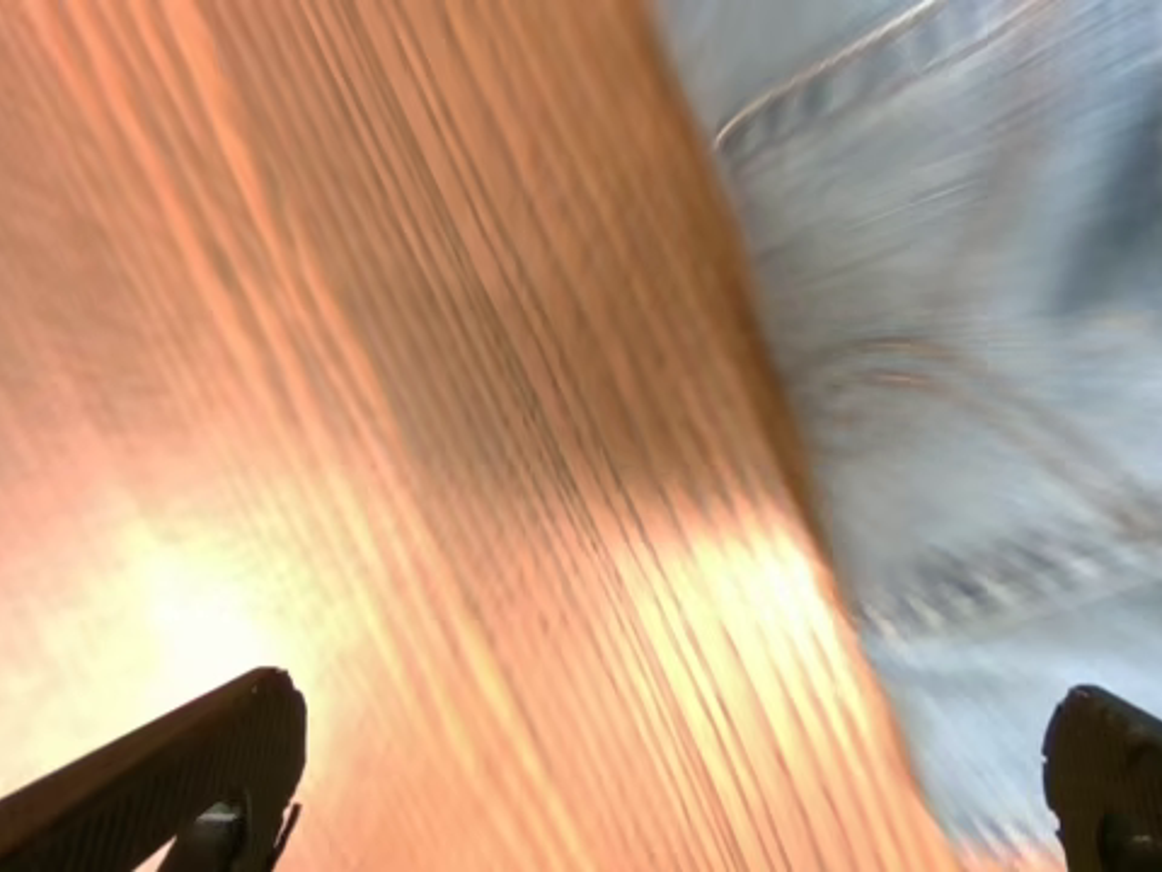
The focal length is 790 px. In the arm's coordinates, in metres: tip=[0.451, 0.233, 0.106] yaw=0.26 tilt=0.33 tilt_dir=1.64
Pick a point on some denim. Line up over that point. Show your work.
Denim: at (1095, 202)
Spot straight below the gripper: (648, 507)
Error right in the image ≈ 0.117 m
Error up in the image ≈ 0.082 m
Image right, in the arm's axes = (cos(yaw), sin(yaw)) = (cos(0.26), sin(0.26)) = (0.966, 0.257)
Image up, in the arm's axes = (-sin(yaw), cos(yaw)) = (-0.257, 0.966)
Move = error right · image right + error up · image up = 0.117 · (0.966, 0.257) + 0.082 · (-0.257, 0.966) = (0.092, 0.109) m
New position = tip + move = (0.451, 0.233) + (0.092, 0.109) = (0.543, 0.342) m
Distance to move = √(0.092² + 0.109²) = 0.143 m
Lined up before moving (within 0.02 m)? 0.143 ≥ 0.02, so no
